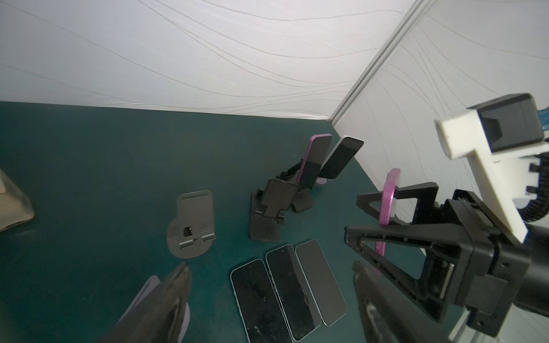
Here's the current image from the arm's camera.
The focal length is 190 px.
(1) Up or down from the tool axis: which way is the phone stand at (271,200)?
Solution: down
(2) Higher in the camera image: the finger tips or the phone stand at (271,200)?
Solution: the phone stand at (271,200)
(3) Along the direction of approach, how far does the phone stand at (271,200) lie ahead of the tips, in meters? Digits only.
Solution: 0.266
